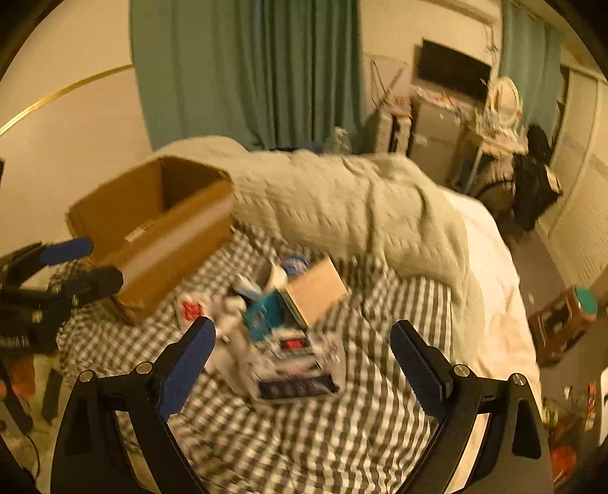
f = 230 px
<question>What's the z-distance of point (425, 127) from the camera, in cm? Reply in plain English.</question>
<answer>The estimated depth of point (425, 127) from the camera is 156.1 cm.</answer>
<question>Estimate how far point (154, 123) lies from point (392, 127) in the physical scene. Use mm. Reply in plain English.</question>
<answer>A string stretched from point (392, 127) to point (154, 123) would measure 1731 mm.</answer>
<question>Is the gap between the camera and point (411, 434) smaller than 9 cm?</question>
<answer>No.</answer>
